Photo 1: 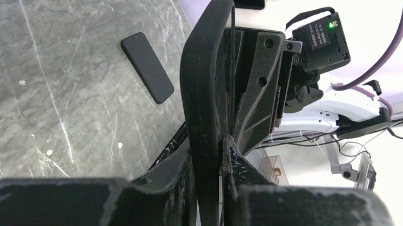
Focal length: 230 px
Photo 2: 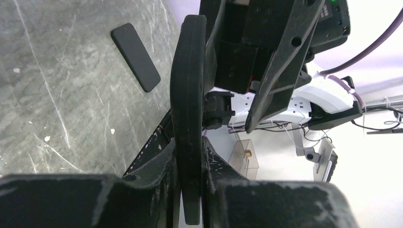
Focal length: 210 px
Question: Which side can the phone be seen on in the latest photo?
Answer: left

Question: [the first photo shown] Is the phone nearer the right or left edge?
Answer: left

